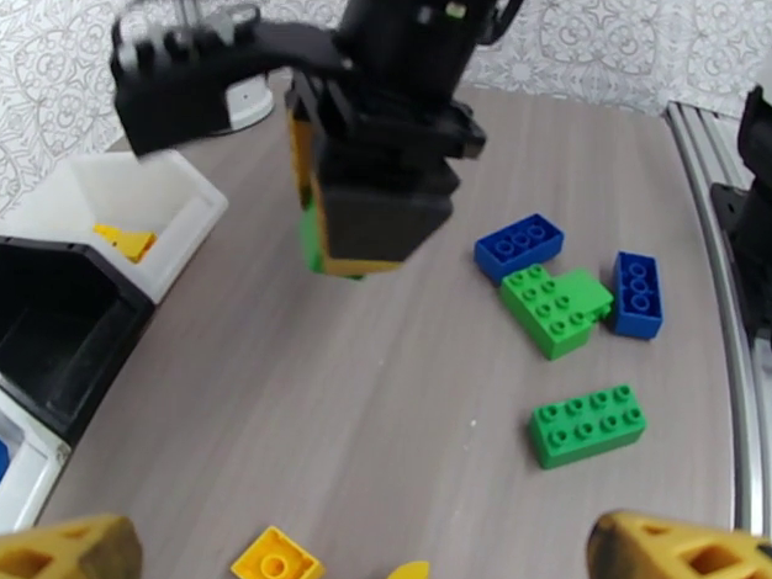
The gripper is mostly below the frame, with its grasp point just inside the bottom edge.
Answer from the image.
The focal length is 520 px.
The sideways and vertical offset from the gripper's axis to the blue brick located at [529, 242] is 5.0 inches right and 1.7 inches down.
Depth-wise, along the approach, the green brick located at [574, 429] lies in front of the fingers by 5.4 inches.
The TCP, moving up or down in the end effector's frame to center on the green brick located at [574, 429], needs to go 3.7 inches down.
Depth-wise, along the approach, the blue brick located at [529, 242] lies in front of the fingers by 11.1 inches.
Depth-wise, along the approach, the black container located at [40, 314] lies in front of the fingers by 11.4 inches.
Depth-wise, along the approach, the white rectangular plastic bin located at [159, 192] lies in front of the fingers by 14.5 inches.
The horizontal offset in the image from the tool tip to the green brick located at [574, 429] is 4.6 inches right.
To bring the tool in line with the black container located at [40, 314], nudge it left.
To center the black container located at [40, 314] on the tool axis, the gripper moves 11.1 inches left and 4.2 inches down.
